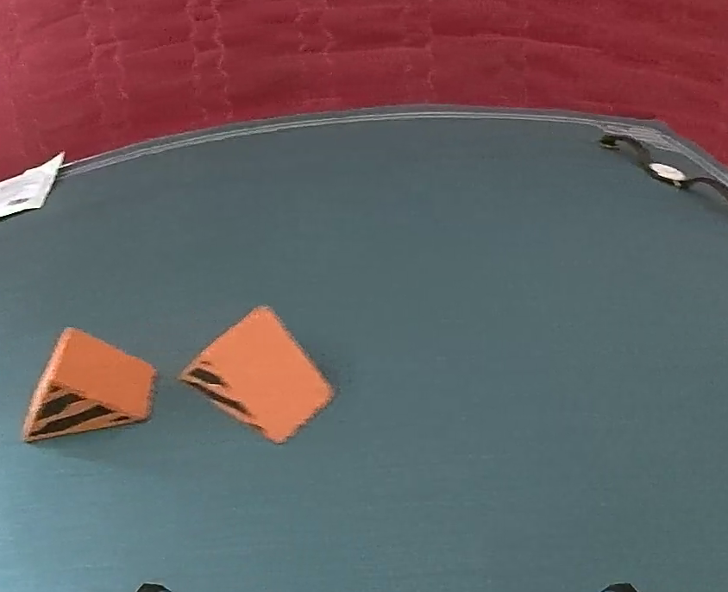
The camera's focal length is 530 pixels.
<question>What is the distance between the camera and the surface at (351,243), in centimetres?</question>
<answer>28.2 centimetres</answer>
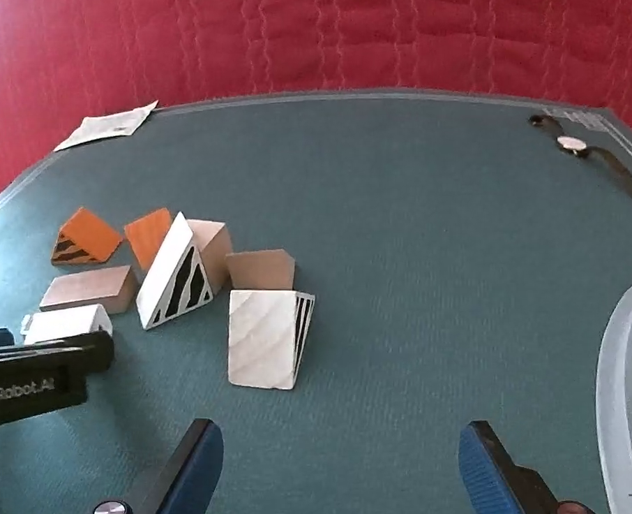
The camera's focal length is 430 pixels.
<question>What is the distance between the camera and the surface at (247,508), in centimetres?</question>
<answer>13.1 centimetres</answer>
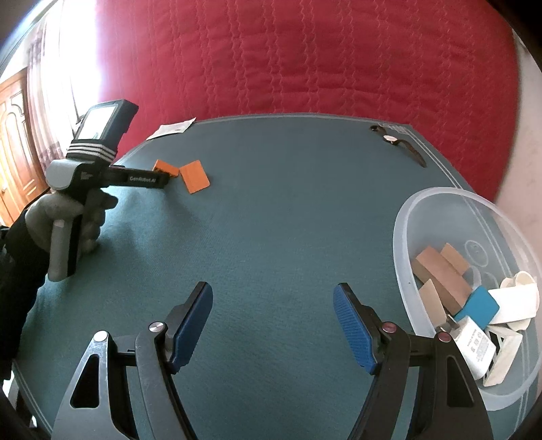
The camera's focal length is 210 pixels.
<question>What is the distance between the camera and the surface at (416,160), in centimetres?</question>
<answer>28.4 centimetres</answer>
